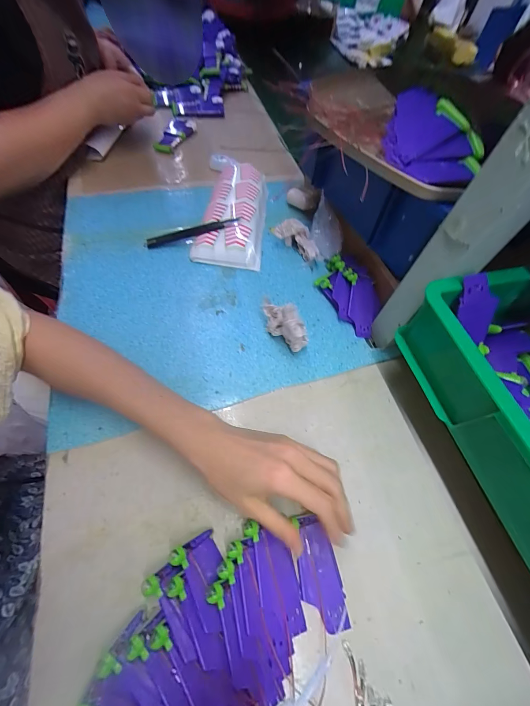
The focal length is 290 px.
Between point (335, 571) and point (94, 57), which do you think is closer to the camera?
point (335, 571)

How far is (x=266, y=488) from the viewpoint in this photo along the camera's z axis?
0.788 feet

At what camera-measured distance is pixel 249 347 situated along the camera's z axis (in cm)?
38.7

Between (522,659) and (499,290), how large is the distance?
334mm

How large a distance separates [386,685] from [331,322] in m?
0.363

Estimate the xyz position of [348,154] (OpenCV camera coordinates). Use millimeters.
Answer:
(86, -205, 304)

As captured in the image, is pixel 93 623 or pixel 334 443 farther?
pixel 334 443

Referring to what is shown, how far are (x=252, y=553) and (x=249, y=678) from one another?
0.257 ft

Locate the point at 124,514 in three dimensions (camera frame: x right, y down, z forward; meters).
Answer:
(-0.135, 0.156, 0.283)

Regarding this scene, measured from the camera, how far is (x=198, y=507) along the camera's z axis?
292 millimetres

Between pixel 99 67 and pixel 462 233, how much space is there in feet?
2.166

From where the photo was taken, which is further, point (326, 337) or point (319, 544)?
point (326, 337)

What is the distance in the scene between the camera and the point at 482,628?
264 mm

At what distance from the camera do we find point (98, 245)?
1.471 feet

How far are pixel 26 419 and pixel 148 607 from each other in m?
0.395

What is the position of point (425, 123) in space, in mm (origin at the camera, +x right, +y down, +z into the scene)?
(169, -241, 309)

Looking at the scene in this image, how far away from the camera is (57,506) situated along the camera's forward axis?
0.921 feet

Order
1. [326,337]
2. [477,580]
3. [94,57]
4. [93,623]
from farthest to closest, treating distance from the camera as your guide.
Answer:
[94,57] > [326,337] > [477,580] > [93,623]

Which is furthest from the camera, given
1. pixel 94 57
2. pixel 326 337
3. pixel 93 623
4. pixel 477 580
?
pixel 94 57

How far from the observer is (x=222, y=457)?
0.825ft

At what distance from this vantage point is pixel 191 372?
1.194 feet

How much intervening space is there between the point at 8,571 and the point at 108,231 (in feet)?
1.496

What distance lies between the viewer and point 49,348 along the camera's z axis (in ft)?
0.937
